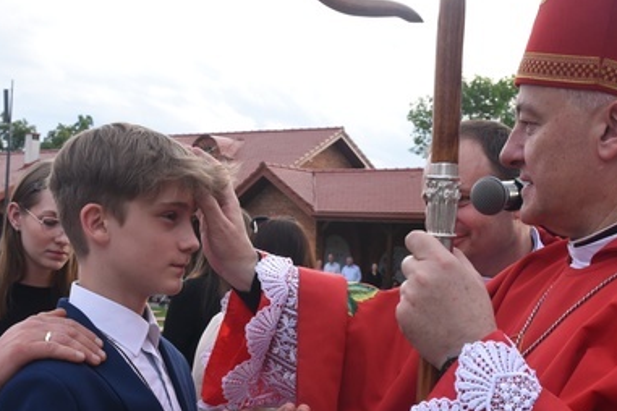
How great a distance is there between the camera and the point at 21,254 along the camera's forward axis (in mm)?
4005

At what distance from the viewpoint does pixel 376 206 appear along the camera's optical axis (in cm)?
2362

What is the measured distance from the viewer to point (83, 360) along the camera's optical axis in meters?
1.76

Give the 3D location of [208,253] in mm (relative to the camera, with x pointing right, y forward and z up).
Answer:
(-256, 2315, -122)

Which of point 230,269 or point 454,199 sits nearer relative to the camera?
point 454,199

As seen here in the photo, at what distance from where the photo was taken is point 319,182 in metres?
25.2

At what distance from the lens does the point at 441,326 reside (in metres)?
1.75

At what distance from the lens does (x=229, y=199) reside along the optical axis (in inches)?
91.7

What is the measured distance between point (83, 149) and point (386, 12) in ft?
2.41

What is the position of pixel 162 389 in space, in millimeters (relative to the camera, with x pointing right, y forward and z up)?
(-330, 2037, -416)

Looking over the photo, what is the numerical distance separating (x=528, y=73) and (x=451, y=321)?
0.62m

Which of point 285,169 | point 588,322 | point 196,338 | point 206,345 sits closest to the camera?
point 588,322

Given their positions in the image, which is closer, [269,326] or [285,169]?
[269,326]

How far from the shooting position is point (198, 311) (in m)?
4.11

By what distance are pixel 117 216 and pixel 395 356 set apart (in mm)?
764

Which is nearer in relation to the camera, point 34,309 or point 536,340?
point 536,340

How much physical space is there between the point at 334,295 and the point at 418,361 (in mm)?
332

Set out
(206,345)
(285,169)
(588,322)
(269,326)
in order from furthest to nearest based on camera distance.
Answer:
(285,169) > (206,345) > (269,326) > (588,322)

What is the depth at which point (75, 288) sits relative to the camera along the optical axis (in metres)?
2.00

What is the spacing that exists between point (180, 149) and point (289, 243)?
7.42ft

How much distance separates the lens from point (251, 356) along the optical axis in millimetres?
2239

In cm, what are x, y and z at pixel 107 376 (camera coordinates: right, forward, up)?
(-40, 180, -34)

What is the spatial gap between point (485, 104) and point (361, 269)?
26768 millimetres
